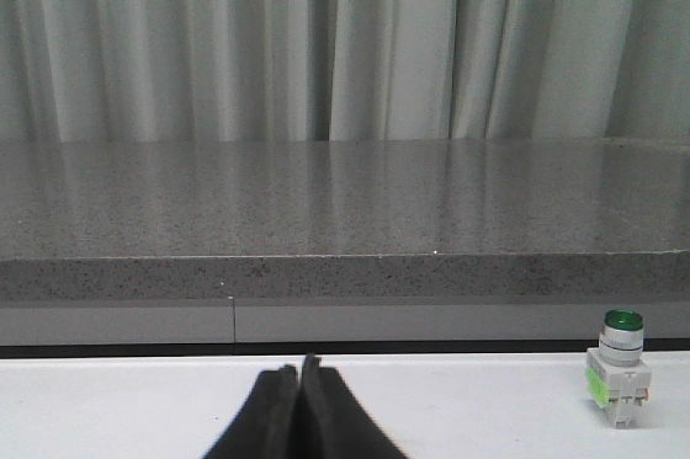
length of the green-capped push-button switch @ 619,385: 8.4 centimetres.
